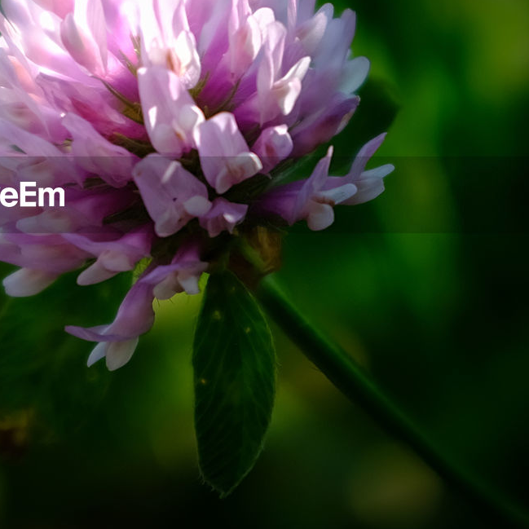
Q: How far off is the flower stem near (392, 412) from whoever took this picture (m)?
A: 0.071
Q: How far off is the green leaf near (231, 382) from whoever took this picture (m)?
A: 0.074
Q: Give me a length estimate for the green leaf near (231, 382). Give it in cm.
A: 1.4
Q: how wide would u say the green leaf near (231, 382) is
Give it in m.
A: 0.005
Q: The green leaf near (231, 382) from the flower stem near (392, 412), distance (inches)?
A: 0.4
